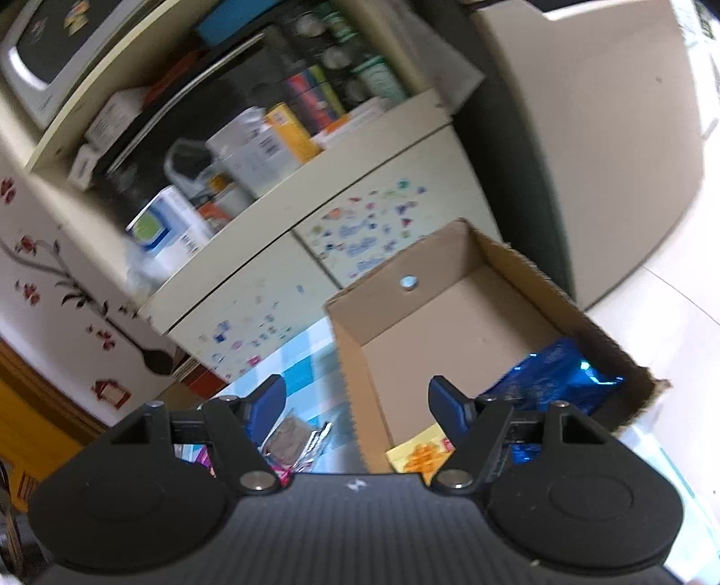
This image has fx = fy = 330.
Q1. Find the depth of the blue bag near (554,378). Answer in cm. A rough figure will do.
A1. 19 centimeters.

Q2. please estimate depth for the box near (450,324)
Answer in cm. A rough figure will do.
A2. 35 centimeters.

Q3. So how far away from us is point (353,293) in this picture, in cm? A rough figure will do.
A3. 37 centimeters.

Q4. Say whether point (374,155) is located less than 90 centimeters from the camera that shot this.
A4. Yes.

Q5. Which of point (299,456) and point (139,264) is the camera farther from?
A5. Point (139,264).

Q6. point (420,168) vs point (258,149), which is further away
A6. Point (420,168).

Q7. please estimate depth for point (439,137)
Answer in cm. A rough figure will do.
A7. 41 centimeters.

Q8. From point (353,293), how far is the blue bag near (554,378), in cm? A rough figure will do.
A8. 23 centimeters.

